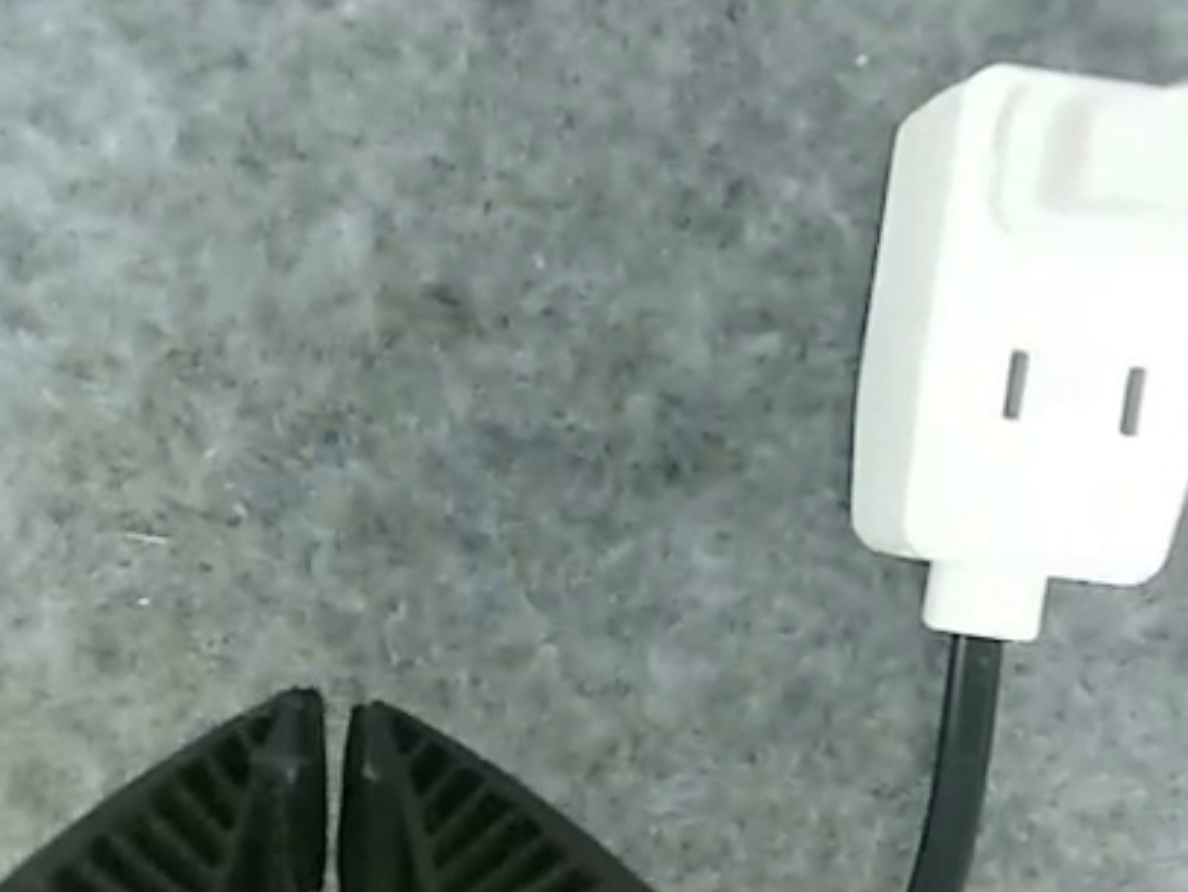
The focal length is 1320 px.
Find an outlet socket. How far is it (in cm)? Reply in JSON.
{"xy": [1042, 382], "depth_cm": 13.2}
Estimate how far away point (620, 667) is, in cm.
15.0
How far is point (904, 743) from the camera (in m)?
0.15
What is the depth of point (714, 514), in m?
0.15
